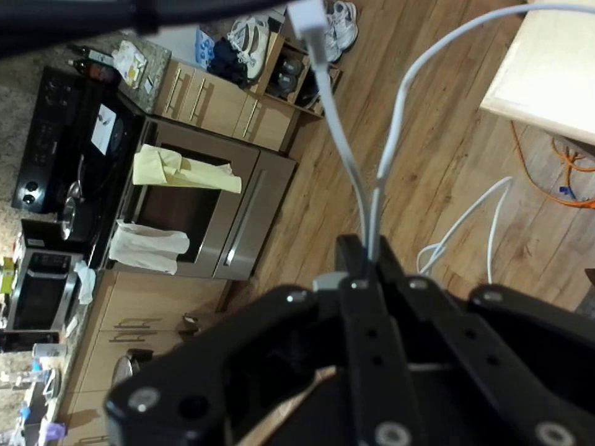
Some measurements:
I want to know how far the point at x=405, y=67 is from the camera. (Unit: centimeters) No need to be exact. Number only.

202

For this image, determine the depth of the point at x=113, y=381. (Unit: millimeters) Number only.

2290

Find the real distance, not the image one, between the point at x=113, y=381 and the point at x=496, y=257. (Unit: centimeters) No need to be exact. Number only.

190

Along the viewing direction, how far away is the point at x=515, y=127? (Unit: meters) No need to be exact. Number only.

1.61

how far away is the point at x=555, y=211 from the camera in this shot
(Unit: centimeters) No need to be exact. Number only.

148

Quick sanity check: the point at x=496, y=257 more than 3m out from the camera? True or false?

False

